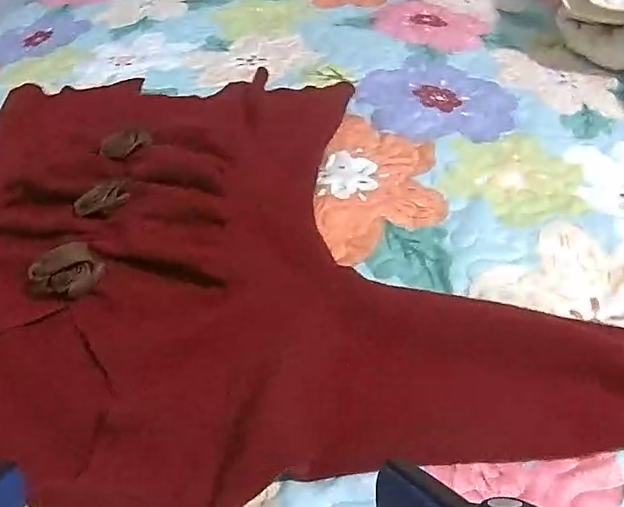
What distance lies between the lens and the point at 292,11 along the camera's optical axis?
31.54 inches

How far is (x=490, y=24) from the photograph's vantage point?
0.746m

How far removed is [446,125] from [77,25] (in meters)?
0.561

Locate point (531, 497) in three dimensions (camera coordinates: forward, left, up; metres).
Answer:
(0.290, -0.111, -0.113)

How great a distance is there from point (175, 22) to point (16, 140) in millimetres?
346

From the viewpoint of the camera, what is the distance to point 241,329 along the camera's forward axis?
1.202 ft

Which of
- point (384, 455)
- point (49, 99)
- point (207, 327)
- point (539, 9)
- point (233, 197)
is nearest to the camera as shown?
point (384, 455)

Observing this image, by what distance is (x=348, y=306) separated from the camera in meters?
0.378

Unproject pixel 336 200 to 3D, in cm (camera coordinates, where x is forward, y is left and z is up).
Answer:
(47.6, -1.8, 3.9)

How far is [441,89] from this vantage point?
605mm

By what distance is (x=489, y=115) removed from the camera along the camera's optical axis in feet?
1.862

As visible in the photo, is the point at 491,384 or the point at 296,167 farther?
the point at 296,167

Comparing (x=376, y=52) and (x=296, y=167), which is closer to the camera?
(x=296, y=167)

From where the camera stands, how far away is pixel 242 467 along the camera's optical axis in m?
0.292

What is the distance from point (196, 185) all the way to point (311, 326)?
15.9cm

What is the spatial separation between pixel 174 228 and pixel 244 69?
305 mm

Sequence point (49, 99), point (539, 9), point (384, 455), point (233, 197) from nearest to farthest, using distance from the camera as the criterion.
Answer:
point (384, 455) < point (233, 197) < point (49, 99) < point (539, 9)

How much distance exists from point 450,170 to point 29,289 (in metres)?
0.323

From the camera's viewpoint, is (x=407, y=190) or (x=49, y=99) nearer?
(x=407, y=190)

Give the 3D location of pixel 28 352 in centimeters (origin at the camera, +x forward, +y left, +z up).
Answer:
(36.5, 17.1, -5.8)

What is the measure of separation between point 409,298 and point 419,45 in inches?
15.93

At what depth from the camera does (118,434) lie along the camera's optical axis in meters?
0.312

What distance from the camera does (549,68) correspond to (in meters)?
0.651
